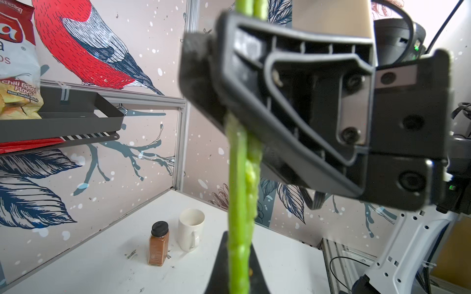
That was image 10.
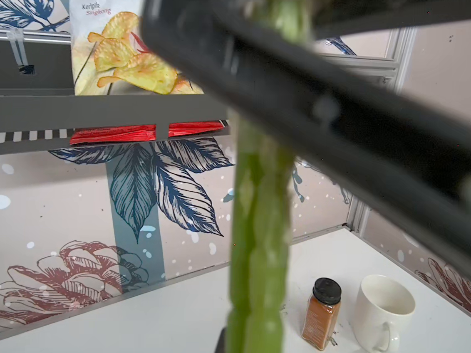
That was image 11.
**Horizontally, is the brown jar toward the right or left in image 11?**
right

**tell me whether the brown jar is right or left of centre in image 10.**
left

